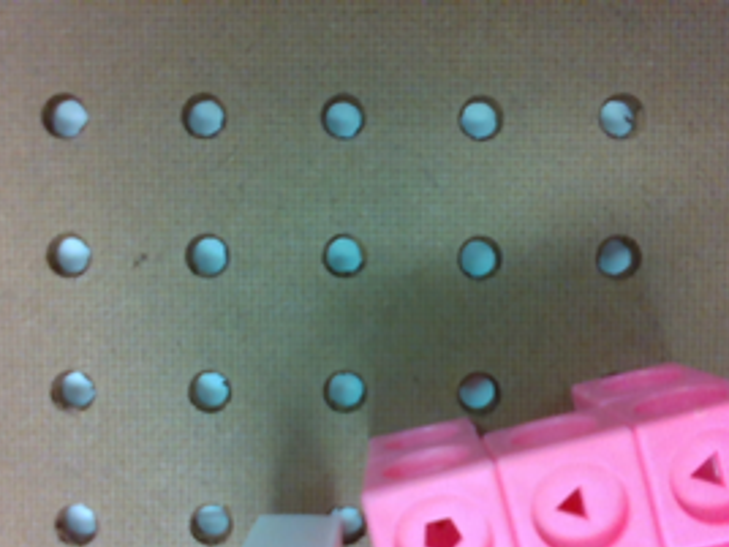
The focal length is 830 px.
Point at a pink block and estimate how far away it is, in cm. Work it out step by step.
Position in the image: (567, 469)
Opposite edges: (509, 513), (640, 478)
Span in pixels = √((640 − 509)² + (513 − 478)²) = 136 px
Physical span ≈ 1.9 cm
Distance = focal length × physical span ÷ span in pixels = 830 × 1.9 ÷ 136 = 11.6 cm
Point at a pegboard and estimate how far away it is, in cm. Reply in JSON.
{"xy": [686, 186], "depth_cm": 15.3}
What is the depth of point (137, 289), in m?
0.15
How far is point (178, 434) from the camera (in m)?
0.16
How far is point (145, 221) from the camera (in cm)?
15.4
